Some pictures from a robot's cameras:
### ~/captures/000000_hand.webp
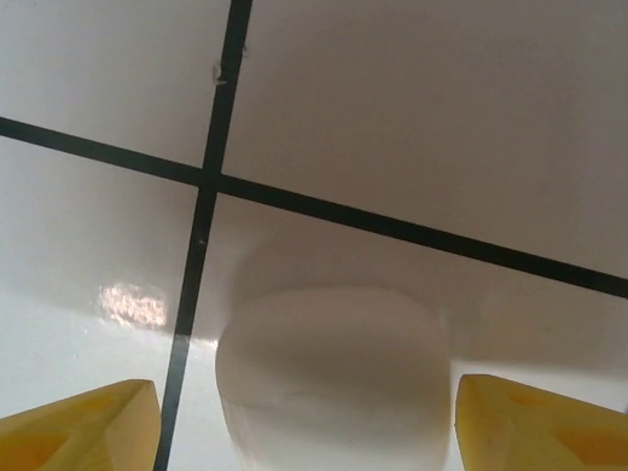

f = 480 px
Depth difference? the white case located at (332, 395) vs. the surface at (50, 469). 40 mm.
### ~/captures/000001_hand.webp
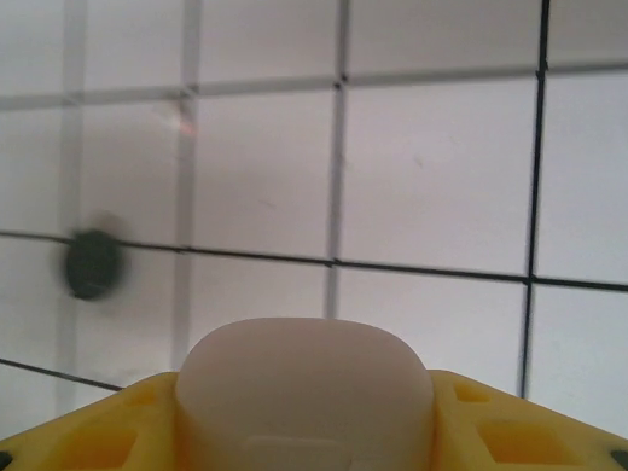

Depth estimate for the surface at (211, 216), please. 294 mm.
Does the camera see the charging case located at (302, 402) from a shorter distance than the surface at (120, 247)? Yes.
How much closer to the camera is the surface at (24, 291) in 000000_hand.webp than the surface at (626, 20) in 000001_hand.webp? 108 mm.
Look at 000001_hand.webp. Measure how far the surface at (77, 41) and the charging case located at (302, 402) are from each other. 344 mm.
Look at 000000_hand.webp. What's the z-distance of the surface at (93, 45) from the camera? 89 mm.
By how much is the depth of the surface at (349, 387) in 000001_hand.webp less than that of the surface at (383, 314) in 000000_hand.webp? 25 mm.
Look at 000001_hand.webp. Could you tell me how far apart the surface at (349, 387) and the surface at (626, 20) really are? 229 mm.
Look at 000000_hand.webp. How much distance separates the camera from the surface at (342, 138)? 91 mm.
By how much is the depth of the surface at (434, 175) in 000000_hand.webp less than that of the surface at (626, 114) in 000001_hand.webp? 125 mm.
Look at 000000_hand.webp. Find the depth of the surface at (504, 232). 94 mm.
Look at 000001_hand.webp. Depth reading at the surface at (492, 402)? 78 mm.
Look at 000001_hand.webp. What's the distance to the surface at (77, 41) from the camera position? 327 mm.
